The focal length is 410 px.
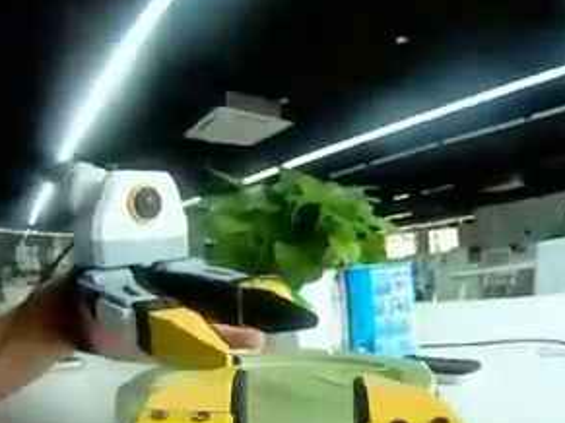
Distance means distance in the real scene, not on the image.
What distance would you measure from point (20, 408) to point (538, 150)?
5844 millimetres

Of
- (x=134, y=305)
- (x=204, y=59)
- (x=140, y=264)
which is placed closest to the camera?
(x=134, y=305)

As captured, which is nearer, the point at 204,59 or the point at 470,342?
the point at 470,342

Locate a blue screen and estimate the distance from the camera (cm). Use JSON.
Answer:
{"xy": [379, 305], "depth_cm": 53.9}

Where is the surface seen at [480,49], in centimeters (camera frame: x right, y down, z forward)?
(172.5, -140.5, 309.8)

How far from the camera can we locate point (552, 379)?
32.0 cm

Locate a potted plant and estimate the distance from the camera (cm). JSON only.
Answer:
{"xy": [292, 227], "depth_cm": 67.2}

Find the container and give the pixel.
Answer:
(272,387)

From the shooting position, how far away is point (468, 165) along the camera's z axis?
529.4cm

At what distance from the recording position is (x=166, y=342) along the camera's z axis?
197 millimetres

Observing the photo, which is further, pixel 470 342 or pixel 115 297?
pixel 470 342

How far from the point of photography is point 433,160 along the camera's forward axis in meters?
5.239

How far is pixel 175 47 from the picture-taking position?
3.159 m

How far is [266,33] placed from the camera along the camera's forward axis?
305.0 centimetres

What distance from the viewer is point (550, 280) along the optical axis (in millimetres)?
1284

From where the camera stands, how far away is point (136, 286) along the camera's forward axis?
0.793 ft

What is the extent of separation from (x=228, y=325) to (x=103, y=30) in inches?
127.14

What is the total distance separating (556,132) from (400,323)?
5.130m

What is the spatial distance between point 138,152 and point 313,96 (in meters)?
2.378

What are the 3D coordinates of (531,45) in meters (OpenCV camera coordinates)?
(2.195, -1.449, 2.947)
